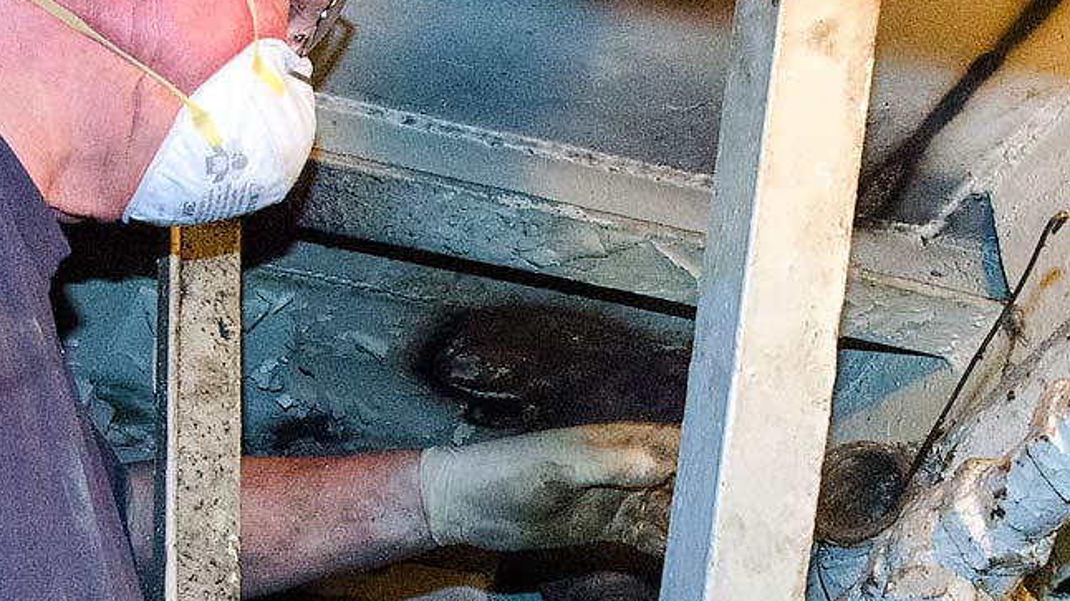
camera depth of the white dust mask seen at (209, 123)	122.0 cm
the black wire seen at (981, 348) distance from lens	158.1 cm
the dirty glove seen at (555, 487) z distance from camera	141.3 cm
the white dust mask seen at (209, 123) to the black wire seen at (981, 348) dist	62.8 cm
